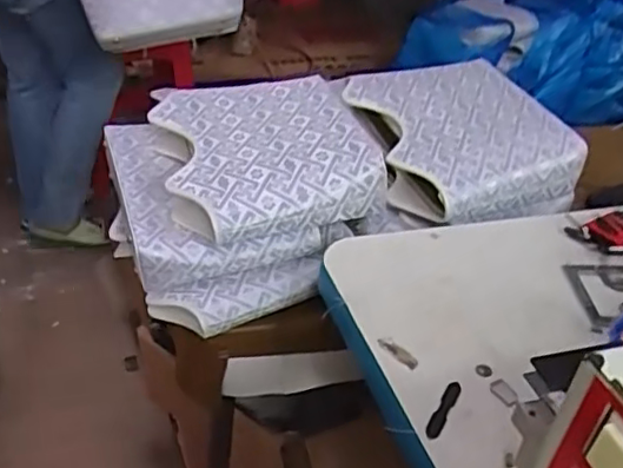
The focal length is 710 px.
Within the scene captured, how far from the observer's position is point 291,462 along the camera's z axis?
1092mm

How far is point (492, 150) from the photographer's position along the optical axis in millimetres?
967

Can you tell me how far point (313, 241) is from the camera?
88.3cm

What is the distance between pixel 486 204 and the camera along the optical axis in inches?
37.13

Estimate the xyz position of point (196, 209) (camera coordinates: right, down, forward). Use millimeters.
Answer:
(-143, -31, 870)

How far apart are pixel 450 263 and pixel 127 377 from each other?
3.162ft

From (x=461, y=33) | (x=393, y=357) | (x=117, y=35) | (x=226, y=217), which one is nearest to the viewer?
(x=393, y=357)

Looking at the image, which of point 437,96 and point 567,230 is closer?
point 567,230

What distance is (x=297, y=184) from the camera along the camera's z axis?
0.861 metres

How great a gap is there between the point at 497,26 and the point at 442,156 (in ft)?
5.736

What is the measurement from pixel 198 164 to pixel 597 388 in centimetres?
75.9

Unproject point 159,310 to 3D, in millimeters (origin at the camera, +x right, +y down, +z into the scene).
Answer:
(-187, 94, 858)

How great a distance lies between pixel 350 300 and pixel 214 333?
0.543 ft

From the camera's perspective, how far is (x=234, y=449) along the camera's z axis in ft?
3.573

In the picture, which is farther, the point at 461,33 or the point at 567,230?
the point at 461,33

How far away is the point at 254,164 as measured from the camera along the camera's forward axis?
0.894 m

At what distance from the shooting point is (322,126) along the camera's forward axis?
3.122 feet

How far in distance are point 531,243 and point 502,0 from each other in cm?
212.7

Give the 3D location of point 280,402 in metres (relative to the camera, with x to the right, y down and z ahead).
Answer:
(-0.053, 0.290, 1.208)

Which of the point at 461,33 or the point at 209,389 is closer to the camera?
the point at 209,389

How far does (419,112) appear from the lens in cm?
102.7

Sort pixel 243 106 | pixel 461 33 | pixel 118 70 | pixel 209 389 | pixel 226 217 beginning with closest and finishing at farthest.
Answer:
pixel 226 217
pixel 209 389
pixel 243 106
pixel 118 70
pixel 461 33

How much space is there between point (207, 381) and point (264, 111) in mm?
383
